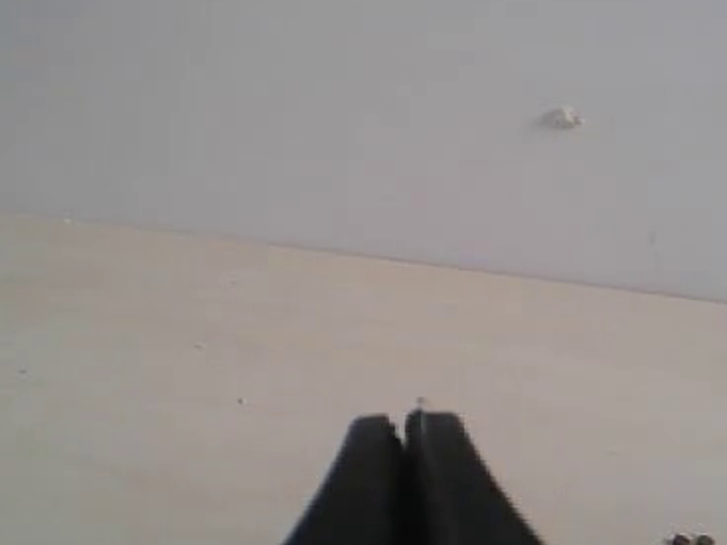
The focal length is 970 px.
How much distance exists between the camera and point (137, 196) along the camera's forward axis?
0.672m

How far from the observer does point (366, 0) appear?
59.3 cm

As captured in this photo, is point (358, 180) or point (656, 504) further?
point (358, 180)

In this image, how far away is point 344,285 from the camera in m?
0.653

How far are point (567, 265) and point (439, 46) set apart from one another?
189 millimetres

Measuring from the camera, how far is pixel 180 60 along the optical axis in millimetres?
617

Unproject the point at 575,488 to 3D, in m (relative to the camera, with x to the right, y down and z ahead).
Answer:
(0.106, 0.108, 0.489)

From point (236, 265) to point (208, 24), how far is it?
0.160m

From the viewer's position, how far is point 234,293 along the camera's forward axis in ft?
2.044

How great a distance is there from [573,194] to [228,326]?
25.2 centimetres

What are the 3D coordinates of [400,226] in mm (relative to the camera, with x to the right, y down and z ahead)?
(26, -33, 678)

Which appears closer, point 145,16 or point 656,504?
point 656,504

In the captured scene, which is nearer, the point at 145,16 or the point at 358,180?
the point at 145,16

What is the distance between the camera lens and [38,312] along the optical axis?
570mm

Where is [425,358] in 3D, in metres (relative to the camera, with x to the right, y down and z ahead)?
(0.037, 0.051, 0.583)

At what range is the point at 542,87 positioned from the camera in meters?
0.620

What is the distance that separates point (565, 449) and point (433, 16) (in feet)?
0.893

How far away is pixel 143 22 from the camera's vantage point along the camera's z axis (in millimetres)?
605

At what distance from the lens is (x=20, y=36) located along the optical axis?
612 mm

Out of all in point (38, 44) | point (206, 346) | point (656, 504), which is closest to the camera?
point (656, 504)

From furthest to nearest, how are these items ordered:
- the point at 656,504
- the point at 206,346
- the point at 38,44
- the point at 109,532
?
1. the point at 38,44
2. the point at 206,346
3. the point at 656,504
4. the point at 109,532

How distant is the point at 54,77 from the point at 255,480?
0.313 meters
